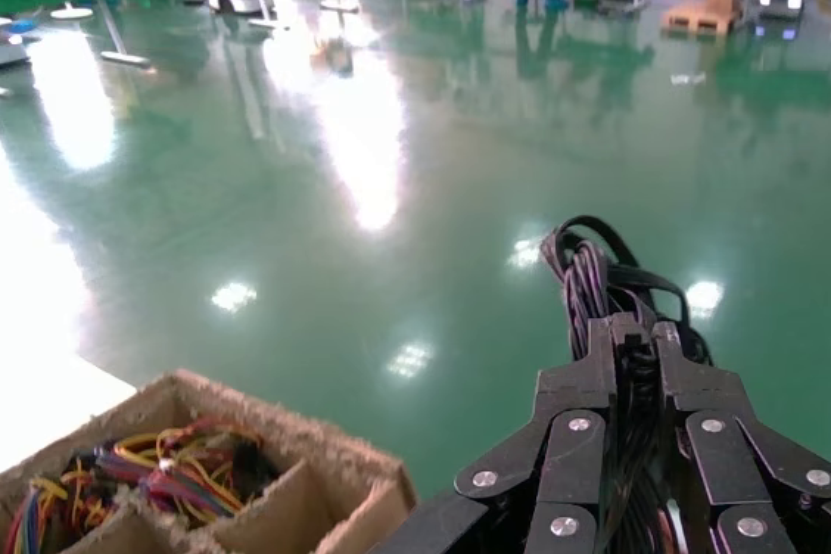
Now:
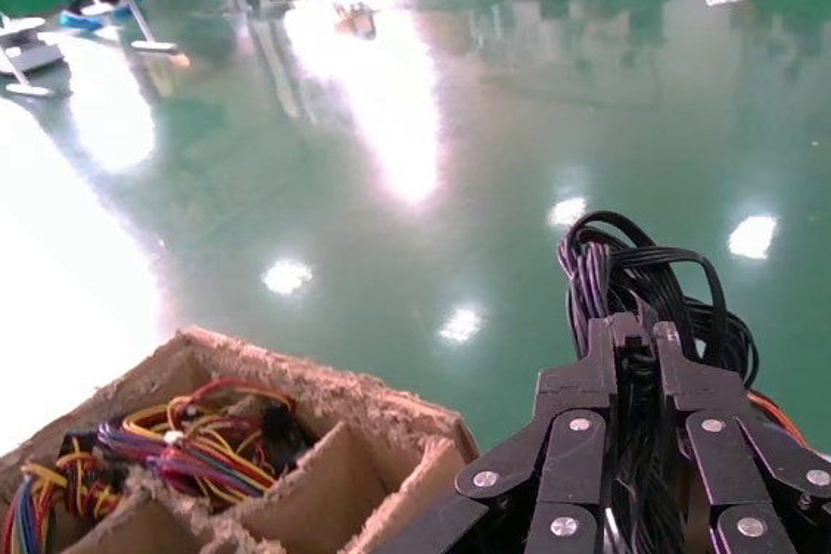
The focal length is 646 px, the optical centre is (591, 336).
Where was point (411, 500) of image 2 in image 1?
[358, 527]
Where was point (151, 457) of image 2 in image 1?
[141, 479]
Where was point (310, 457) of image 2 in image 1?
[274, 487]
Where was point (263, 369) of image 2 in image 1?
[239, 411]
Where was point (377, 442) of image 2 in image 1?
[331, 480]
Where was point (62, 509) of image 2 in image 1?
[57, 518]
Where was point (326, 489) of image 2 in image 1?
[285, 515]
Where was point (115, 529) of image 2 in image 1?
[104, 537]
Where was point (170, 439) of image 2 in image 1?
[162, 466]
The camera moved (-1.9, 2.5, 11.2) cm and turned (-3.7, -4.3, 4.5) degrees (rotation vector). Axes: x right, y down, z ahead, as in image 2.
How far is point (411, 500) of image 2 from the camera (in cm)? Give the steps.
Same point in image 1: (358, 527)
Lens distortion: small
Without the rotation = (358, 527) rotated by (3.7, 4.3, -4.5) degrees = (428, 494)
Shift in x = 428 - 411 = 17 px
Pixels from centre = 428 - 591 = -163 px
Depth = (focal length * move right - pixels from centre * move ahead) / shift = (646 * (-1.9) - (-163) * 11.2) / 17 = (-1227.4 - (-1825.6)) / 17 = 598.2 / 17 = 35.2 cm
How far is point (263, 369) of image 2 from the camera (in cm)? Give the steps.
Same point in image 1: (239, 411)
Lens distortion: small
Without the rotation = (239, 411) rotated by (3.7, 4.3, -4.5) degrees = (306, 391)
Shift in x = 306 - 263 = 43 px
Pixels from centre = 306 - 591 = -285 px
Depth = (focal length * move right - pixels from centre * move ahead) / shift = (646 * (-1.9) - (-285) * 11.2) / 43 = (-1227.4 - (-3192)) / 43 = 1964.6 / 43 = 45.7 cm
